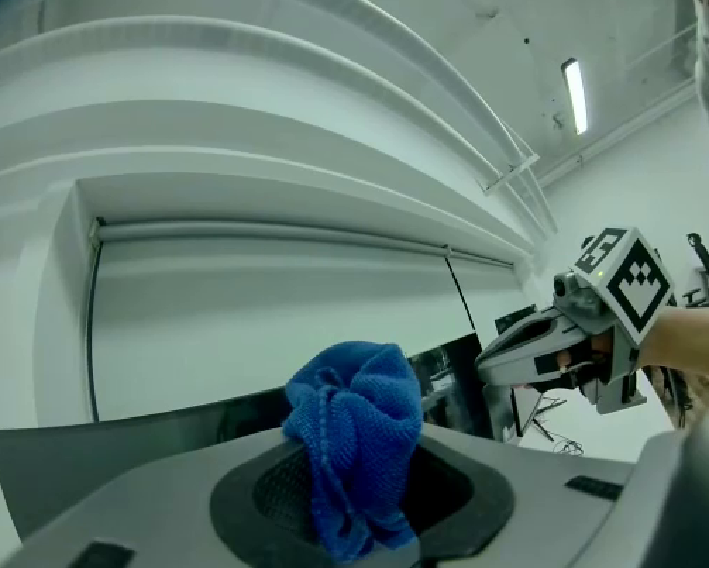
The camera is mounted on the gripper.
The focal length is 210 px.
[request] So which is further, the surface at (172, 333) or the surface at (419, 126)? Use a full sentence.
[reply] Measured from the camera, the farther of the surface at (172, 333) and the surface at (419, 126) is the surface at (419, 126).
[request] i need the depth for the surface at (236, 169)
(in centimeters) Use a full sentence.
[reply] The camera sees the surface at (236, 169) at a depth of 56.3 cm.
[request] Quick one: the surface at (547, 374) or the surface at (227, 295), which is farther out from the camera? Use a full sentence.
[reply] Comparing the surface at (227, 295) with the surface at (547, 374), the object at greater depth is the surface at (227, 295).
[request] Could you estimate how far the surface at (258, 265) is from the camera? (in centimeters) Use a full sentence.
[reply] From the viewpoint of this photo, the surface at (258, 265) is 69.6 cm away.
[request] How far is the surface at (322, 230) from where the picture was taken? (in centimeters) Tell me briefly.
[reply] The surface at (322, 230) sits 87.1 cm from the camera.
